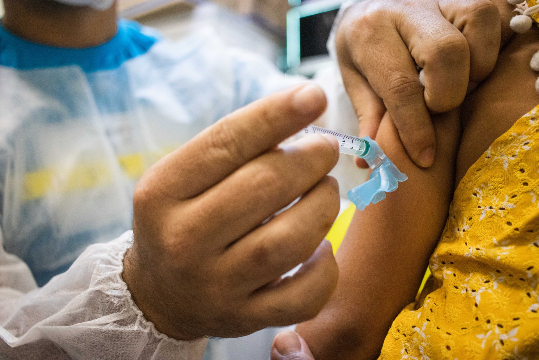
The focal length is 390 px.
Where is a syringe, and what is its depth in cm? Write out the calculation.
Position in the image: (373, 159)
Opposite edges: (313, 125), (389, 192)
Apparent size = sqrt((389 - 313)^2 + (192 - 125)^2) = 101 px
Actual size ≈ 4.9 cm
Distance = focal length * actual size / apparent size = 390 * 4.9 / 101 = 18.9 cm
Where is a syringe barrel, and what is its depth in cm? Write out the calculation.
Position in the image: (343, 141)
Opposite edges: (305, 126), (368, 151)
Apparent size = sqrt((368 - 305)^2 + (151 - 126)^2) = 68 px
Actual size ≈ 3.3 cm
Distance = focal length * actual size / apparent size = 390 * 3.3 / 68 = 18.9 cm
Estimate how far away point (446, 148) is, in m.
0.217
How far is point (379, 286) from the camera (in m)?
0.208
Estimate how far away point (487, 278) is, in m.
0.171
